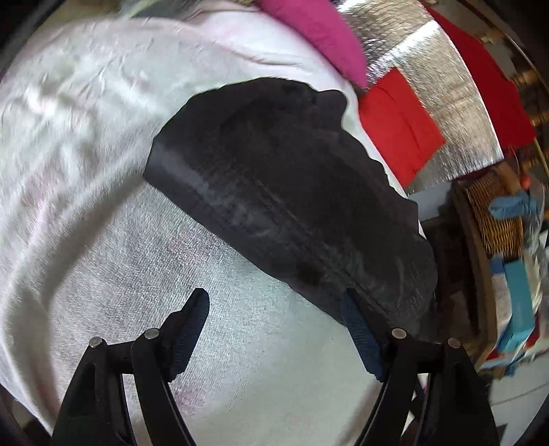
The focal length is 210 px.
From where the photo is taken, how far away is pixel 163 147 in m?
0.10

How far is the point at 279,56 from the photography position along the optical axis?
0.32 meters

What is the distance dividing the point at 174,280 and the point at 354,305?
0.361 feet

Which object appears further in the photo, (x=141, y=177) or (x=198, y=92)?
(x=198, y=92)

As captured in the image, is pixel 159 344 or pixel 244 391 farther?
pixel 244 391

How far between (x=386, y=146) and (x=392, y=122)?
0.356 feet

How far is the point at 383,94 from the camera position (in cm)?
57.1

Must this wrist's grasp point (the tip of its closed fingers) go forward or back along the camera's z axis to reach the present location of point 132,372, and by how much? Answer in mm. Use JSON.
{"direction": "back", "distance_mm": 77}

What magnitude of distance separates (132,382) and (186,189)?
129mm

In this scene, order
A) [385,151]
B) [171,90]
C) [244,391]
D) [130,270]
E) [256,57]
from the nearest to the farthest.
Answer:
[130,270] < [244,391] < [171,90] < [256,57] < [385,151]

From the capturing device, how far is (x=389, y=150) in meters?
0.62

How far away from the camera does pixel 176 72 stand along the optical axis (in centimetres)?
17.4

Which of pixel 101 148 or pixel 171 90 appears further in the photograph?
pixel 171 90

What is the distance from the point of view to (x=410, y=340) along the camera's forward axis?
6.4cm

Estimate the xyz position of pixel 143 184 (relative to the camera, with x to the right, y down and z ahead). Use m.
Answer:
(-0.093, -0.036, 0.127)

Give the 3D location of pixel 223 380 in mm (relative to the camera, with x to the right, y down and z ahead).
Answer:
(-36, 106, 124)

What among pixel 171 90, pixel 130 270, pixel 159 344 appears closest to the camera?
pixel 159 344

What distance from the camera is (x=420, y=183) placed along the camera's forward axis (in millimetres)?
853

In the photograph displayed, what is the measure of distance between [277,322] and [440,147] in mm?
1014

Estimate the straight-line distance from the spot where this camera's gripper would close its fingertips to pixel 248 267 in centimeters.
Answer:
4.2

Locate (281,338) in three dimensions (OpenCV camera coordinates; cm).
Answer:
(0.7, 8.9, 16.6)

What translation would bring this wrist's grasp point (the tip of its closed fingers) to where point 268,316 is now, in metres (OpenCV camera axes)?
(-0.004, 0.032, 0.034)

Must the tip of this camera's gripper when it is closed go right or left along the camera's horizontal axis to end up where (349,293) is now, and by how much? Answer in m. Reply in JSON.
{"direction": "right", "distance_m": 0.039}

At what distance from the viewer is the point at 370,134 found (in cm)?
59.0

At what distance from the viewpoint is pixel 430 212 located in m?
0.95

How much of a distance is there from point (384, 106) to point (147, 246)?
32.11 inches

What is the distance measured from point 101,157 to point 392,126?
32.08 inches
